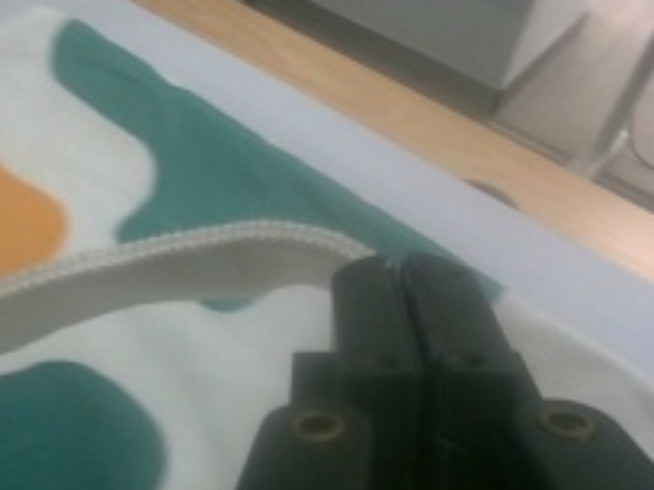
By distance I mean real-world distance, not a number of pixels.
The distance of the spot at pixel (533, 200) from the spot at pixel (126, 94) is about 25.1 centimeters.
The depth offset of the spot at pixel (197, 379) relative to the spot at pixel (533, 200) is -21.0 centimeters.
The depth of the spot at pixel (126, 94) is 29.3 centimeters.
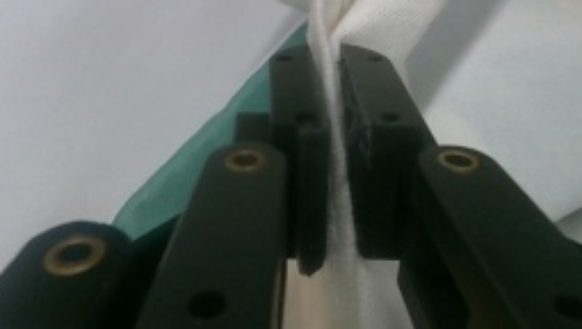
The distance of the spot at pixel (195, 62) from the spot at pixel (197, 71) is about 0.4 centimeters.
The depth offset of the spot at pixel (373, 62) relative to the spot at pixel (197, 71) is -8.8 centimeters.
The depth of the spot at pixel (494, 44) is 17.3 centimeters.
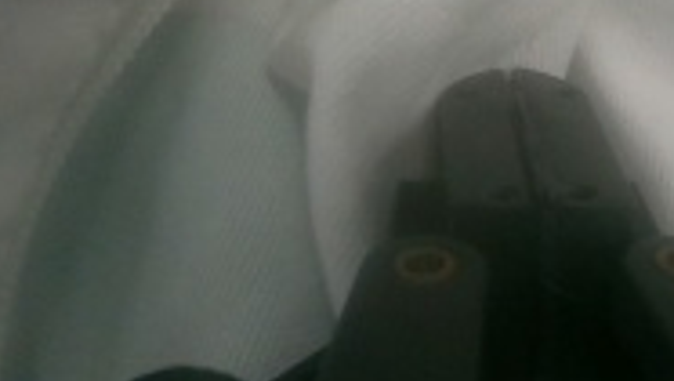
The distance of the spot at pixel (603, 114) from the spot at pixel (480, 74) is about 1.7 centimeters.
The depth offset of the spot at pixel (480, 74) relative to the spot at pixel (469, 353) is 3.5 centimeters.
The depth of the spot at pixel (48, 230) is 10.3 centimeters.
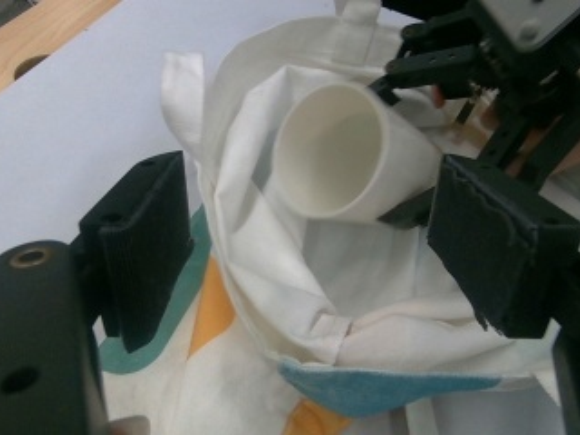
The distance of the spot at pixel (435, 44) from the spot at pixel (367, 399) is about 19.6 centimeters.
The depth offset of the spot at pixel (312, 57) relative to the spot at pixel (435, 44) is 5.4 centimeters.
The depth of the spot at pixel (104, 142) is 31.3 centimeters.
